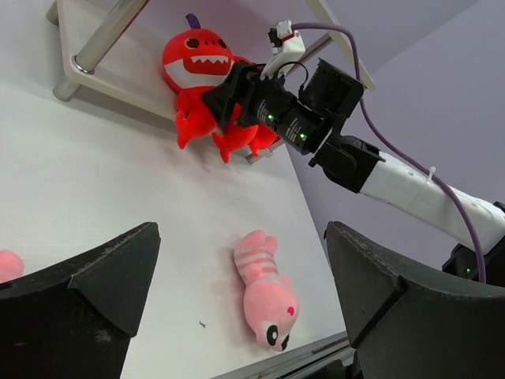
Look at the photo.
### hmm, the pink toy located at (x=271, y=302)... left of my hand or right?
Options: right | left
right

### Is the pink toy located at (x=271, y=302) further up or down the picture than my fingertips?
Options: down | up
down

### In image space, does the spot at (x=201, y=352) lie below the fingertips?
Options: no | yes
yes

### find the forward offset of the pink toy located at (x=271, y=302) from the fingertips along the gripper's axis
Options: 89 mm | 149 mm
89 mm

